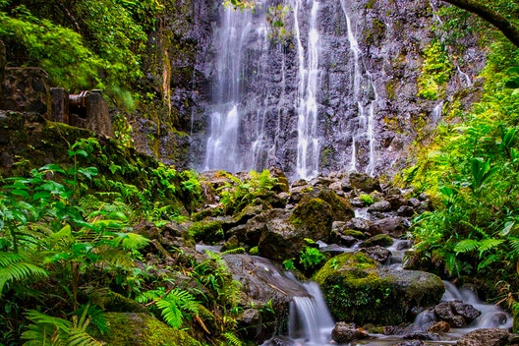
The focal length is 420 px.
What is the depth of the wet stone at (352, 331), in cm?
430.9
